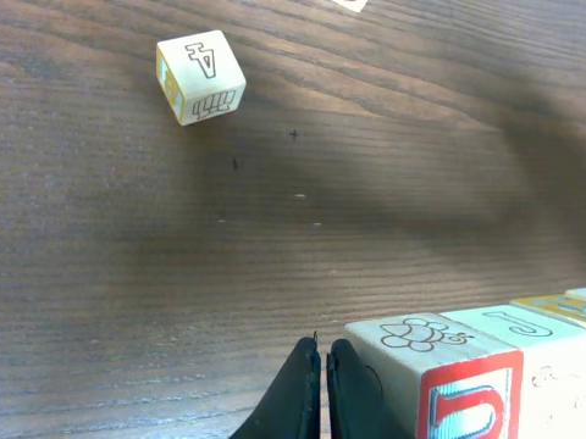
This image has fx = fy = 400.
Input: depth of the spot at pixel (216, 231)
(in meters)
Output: approx. 0.196 m
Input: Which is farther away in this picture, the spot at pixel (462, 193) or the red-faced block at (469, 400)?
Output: the spot at pixel (462, 193)
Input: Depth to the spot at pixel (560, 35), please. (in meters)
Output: approx. 0.325 m
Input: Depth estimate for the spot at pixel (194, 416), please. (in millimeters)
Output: approx. 175 mm
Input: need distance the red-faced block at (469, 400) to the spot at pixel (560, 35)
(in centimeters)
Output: approx. 37.1 cm
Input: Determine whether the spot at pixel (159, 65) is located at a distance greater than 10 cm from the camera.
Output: yes
